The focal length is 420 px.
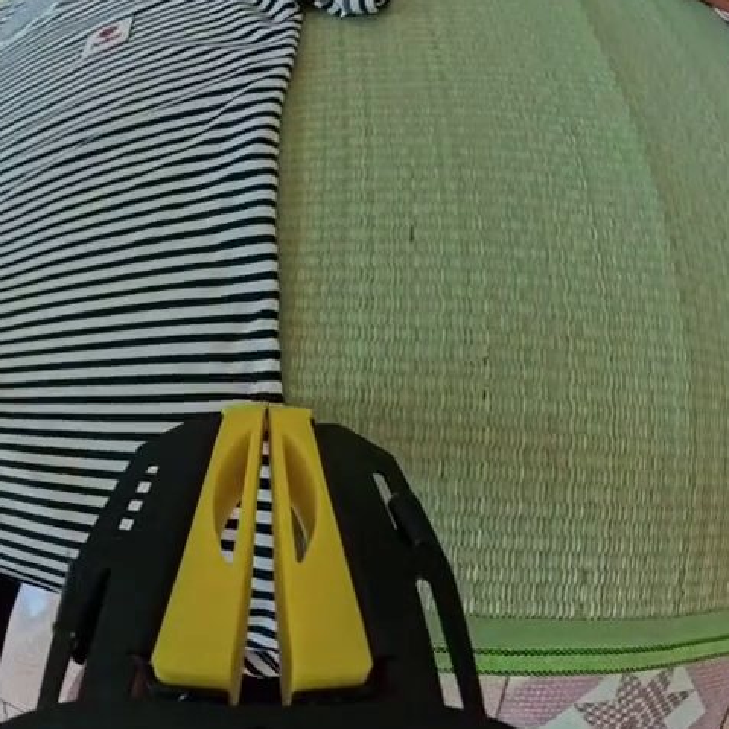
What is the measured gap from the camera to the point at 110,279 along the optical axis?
243 mm

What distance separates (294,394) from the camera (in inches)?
8.71

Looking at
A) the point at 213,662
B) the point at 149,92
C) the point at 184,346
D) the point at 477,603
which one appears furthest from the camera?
the point at 149,92

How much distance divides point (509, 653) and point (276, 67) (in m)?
0.383

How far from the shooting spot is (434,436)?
0.213 m

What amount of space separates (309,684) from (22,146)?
18.06 inches

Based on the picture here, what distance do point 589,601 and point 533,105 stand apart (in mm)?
293

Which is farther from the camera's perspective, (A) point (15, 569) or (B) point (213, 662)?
(A) point (15, 569)

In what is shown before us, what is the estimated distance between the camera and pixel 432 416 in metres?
0.215

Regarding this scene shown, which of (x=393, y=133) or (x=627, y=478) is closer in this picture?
(x=627, y=478)

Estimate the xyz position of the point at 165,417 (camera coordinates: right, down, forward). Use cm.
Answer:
(-11.2, 2.9, 22.0)

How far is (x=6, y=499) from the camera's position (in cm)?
21.5

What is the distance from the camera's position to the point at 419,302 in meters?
0.229

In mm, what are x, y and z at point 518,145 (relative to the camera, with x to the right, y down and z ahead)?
(101, -136, 247)

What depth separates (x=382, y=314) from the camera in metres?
0.229

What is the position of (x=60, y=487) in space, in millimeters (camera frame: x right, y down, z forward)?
(-190, 76, 214)

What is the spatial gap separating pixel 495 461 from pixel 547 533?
0.150 ft

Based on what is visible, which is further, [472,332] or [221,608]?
[472,332]

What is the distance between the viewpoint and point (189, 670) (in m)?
0.049

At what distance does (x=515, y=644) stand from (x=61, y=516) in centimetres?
27.7

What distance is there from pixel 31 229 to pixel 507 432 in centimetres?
36.6

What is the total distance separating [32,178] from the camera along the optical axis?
10.68 inches

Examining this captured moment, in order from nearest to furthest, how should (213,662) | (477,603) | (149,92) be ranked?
(213,662) < (477,603) < (149,92)
